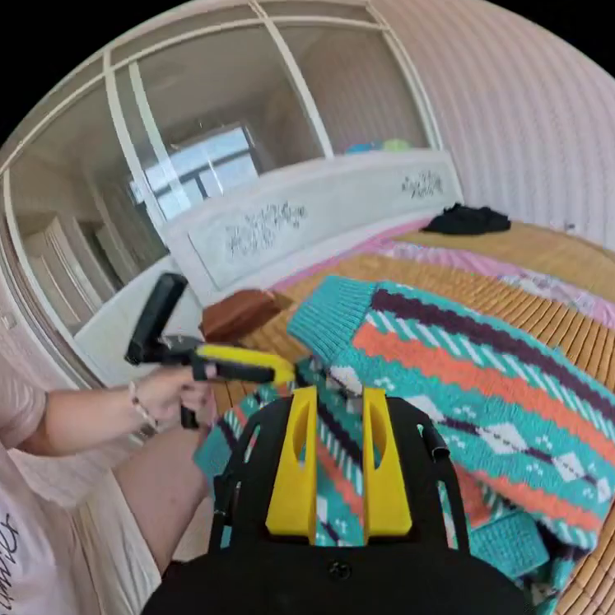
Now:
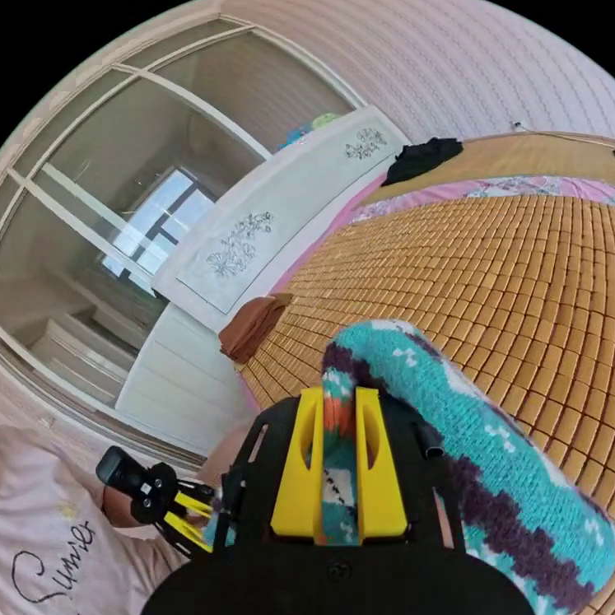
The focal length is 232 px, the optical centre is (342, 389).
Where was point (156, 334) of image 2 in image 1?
[144, 280]
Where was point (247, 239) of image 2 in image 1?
[272, 225]
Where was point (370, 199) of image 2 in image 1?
[405, 239]
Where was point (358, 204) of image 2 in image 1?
[391, 238]
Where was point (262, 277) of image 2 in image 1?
[270, 269]
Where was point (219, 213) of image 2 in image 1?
[258, 188]
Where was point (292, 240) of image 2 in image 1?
[314, 246]
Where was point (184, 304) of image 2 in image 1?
[183, 262]
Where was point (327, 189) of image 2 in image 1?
[368, 211]
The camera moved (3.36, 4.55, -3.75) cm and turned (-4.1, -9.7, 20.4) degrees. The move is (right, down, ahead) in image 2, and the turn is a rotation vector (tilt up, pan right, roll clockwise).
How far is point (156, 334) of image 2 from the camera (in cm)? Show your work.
In image 1: (144, 280)
Lens distortion: too large to triangulate
Depth ≈ 99.5 cm
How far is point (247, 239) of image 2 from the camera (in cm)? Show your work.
In image 1: (272, 225)
Lens distortion: too large to triangulate
Depth ≈ 96.0 cm
